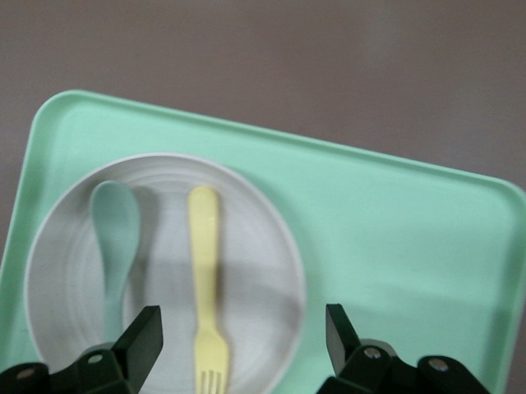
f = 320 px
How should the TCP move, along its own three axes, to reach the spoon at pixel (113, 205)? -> Left by 9.6 cm, then up by 4.7 cm, then forward by 6.9 cm.
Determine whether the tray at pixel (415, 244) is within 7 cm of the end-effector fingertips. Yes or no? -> No.
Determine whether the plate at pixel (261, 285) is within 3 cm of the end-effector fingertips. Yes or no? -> No.
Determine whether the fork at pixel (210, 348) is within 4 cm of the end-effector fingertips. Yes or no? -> No.
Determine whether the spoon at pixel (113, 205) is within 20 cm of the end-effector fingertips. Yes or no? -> Yes.
